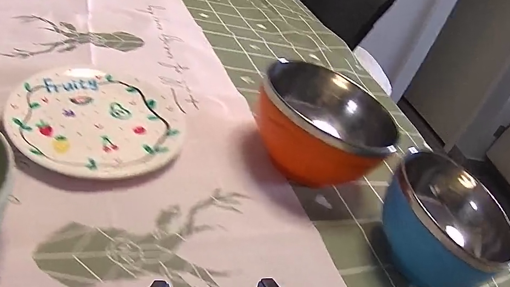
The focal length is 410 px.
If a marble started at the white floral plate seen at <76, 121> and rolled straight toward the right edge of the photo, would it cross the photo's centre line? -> yes
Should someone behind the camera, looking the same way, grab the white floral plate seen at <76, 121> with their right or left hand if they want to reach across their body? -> right
